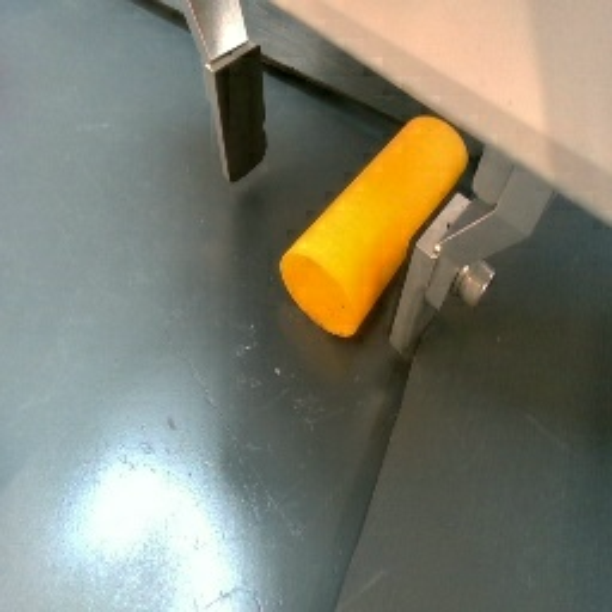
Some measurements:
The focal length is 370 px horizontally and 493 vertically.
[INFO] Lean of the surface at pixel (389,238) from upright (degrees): 59
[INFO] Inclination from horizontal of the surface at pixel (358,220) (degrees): 2
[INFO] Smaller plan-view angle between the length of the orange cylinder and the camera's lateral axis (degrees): 49
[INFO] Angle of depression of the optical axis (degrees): 51
